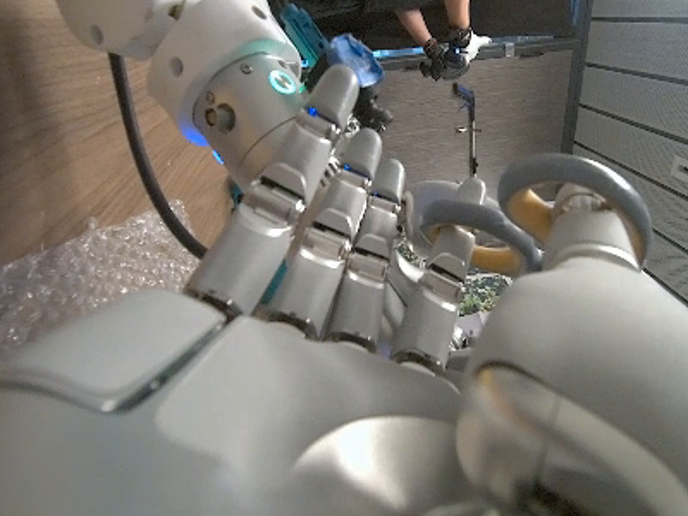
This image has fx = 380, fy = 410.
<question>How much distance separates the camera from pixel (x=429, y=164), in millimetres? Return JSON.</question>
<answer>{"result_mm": 2072}</answer>
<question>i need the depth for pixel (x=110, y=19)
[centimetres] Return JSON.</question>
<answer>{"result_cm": 19.6}</answer>
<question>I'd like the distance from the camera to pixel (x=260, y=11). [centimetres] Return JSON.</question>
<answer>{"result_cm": 20.0}</answer>
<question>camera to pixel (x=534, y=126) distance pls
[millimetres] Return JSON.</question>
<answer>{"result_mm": 1986}</answer>
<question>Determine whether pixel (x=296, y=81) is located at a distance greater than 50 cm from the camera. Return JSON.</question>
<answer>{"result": false}</answer>
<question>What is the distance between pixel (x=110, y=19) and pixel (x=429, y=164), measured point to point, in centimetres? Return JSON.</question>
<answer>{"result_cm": 200.3}</answer>
